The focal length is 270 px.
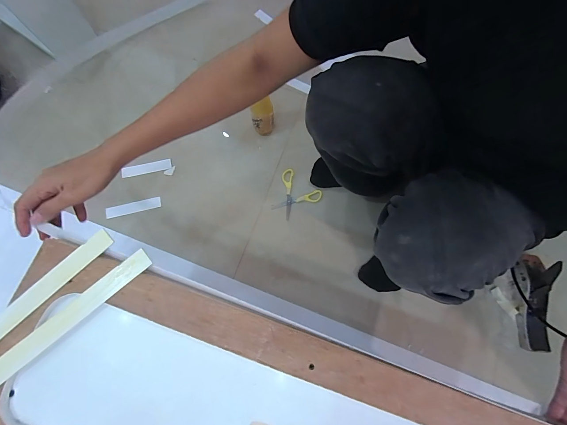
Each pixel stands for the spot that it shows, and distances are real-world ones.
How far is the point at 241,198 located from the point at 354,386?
18.29 inches

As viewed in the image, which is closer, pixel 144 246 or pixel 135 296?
pixel 135 296

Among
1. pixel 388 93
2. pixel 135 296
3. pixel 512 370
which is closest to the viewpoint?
pixel 388 93

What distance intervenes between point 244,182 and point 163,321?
0.414 m

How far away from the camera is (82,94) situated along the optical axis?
0.707 meters

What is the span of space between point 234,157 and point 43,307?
473 millimetres

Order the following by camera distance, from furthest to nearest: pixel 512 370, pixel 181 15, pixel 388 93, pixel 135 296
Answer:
pixel 181 15, pixel 512 370, pixel 135 296, pixel 388 93

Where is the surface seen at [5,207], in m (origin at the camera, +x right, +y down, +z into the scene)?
(-0.659, -0.012, 0.631)

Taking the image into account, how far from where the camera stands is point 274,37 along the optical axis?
291 millimetres

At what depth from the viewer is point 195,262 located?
1.996 feet

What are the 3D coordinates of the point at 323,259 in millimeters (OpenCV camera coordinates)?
(95, 111, 623)

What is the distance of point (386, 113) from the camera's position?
0.263 meters

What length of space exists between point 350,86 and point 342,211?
1.336ft

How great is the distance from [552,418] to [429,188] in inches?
13.08

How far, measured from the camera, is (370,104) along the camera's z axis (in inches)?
10.17

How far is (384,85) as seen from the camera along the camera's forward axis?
0.842 ft

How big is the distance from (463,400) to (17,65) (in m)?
1.198

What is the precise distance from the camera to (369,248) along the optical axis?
2.041 ft

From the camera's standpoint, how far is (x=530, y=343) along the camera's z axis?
56.6 centimetres

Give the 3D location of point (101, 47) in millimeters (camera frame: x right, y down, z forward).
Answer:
(-484, -439, 708)

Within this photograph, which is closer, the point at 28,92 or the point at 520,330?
the point at 520,330

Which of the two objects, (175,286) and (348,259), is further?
(348,259)

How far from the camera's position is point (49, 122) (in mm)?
666
